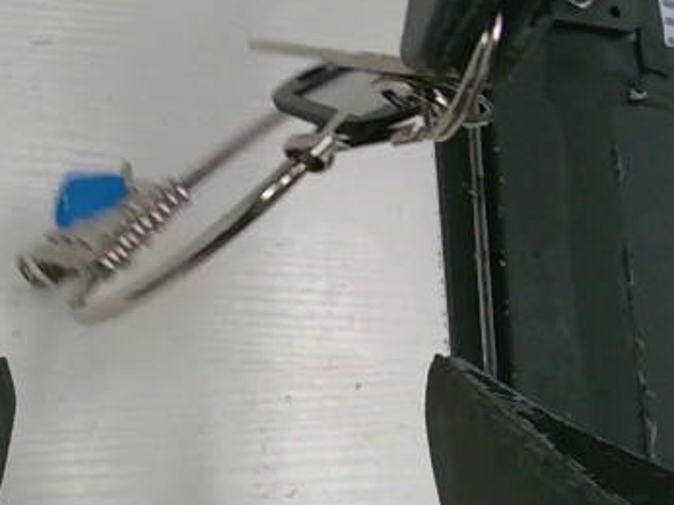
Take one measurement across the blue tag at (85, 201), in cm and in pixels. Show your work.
Actual size ≈ 2.5 cm
Endpoints: (57, 201), (123, 201)
Size in pixels = 123 - 57 = 66 px
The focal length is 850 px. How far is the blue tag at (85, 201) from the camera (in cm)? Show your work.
Distance = focal length × actual size / size in pixels = 850 × 2.5 / 66 = 32.2 cm
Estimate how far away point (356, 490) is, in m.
0.32
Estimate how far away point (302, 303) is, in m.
0.33
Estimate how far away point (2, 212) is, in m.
0.31
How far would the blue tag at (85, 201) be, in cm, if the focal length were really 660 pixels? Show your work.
Distance = focal length × actual size / size in pixels = 660 × 2.5 / 66 = 25.0 cm
